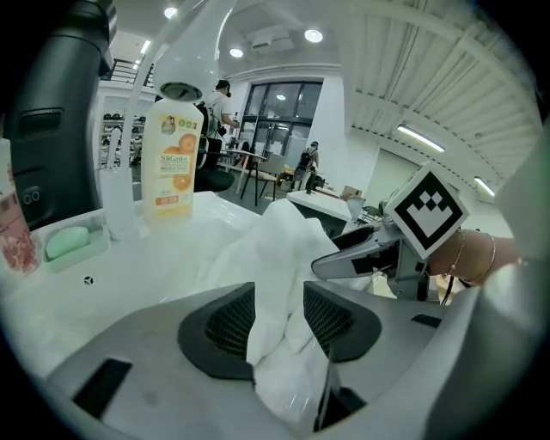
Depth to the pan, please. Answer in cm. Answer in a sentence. I can't see the pan here.
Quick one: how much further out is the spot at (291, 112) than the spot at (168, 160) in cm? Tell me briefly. Looks like 406.4cm.
